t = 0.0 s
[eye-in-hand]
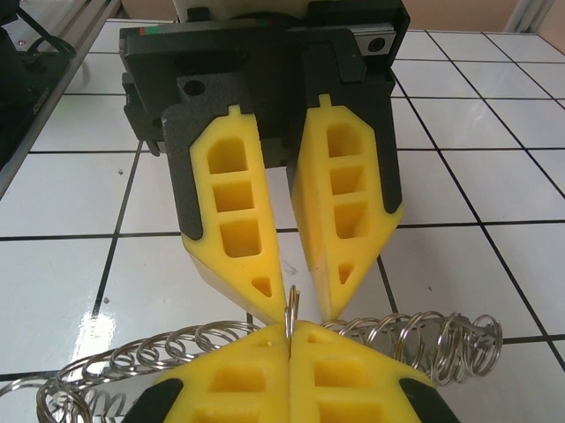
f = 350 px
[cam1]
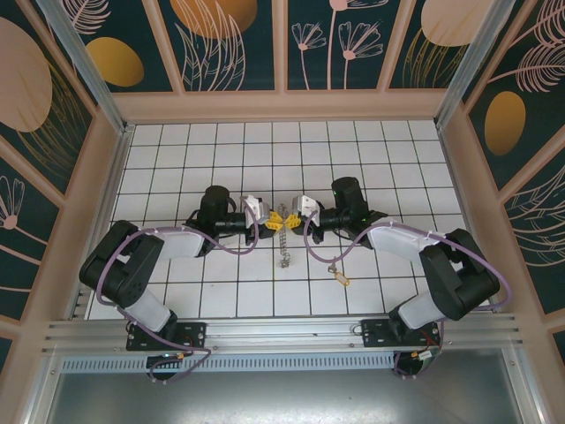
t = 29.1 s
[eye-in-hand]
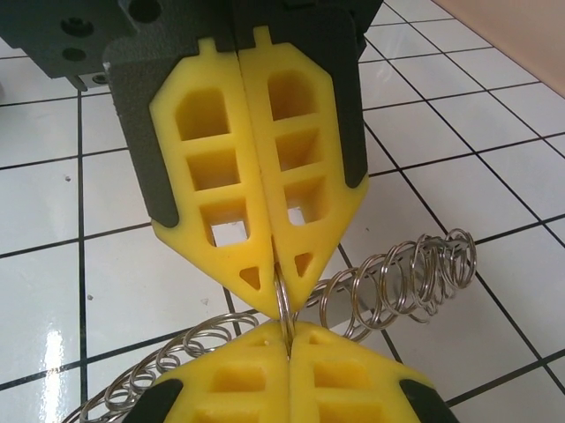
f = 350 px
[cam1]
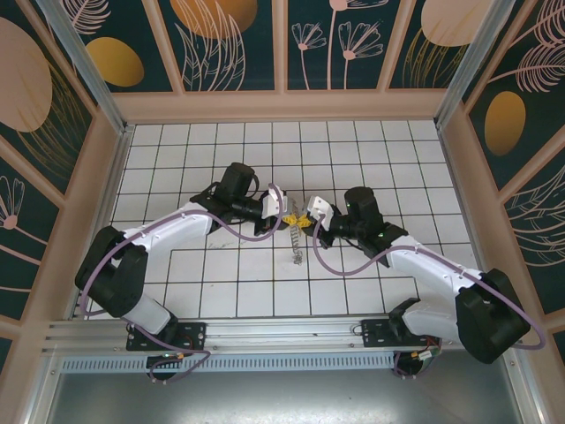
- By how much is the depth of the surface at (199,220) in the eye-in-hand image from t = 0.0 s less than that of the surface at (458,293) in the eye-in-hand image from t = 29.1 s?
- 7.1 in
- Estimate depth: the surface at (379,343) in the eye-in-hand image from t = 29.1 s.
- approximately 9.8 in
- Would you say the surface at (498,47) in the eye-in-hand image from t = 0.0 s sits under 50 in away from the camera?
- yes
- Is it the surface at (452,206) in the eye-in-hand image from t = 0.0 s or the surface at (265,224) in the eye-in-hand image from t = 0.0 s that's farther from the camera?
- the surface at (452,206) in the eye-in-hand image from t = 0.0 s
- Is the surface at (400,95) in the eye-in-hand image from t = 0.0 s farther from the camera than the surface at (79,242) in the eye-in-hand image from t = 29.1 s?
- yes
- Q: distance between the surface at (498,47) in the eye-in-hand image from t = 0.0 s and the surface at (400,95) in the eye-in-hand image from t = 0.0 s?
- approximately 10.1 in
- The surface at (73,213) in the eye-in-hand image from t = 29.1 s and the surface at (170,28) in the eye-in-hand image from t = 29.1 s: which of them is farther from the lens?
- the surface at (73,213) in the eye-in-hand image from t = 29.1 s
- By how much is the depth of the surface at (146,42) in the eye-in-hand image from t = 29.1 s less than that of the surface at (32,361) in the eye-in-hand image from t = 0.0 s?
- 5.3 in
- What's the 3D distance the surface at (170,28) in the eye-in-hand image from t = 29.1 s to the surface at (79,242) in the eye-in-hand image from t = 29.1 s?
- approximately 10.1 in
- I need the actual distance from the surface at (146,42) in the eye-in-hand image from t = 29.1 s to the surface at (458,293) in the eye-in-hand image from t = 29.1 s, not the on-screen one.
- approximately 11.2 in
